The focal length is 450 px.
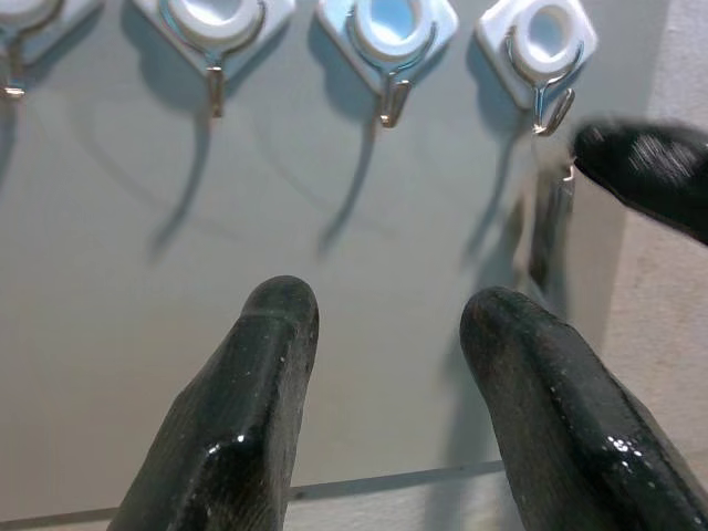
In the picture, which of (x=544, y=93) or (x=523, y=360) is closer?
(x=523, y=360)

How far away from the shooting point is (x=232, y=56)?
0.506ft

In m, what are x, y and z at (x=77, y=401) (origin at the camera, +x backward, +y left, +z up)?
(-0.173, 0.110, -0.053)

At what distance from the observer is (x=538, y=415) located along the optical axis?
6.8 cm

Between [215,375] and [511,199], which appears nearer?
[215,375]

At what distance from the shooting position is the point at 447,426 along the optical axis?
0.707 ft

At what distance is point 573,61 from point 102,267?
197 millimetres

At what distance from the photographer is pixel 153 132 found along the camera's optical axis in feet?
0.51

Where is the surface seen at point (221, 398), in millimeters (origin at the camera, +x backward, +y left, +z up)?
(-61, 19, -18)

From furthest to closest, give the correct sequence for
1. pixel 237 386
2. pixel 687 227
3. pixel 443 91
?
pixel 443 91 > pixel 687 227 > pixel 237 386

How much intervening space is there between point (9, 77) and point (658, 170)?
0.21 m

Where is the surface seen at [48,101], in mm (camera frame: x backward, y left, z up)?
(-146, 103, 55)

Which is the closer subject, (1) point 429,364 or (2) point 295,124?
(2) point 295,124

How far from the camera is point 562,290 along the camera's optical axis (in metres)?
0.21

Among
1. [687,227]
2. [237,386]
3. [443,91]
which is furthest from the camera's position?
[443,91]

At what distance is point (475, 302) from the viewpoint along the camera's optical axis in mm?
98

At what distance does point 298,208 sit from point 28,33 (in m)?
0.10

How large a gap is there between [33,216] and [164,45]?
0.243ft

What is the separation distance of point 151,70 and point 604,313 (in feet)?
0.73

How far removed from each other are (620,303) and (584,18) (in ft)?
0.43

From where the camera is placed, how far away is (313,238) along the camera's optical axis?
0.582ft

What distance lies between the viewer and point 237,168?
0.17 meters

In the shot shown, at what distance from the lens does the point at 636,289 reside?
0.728ft
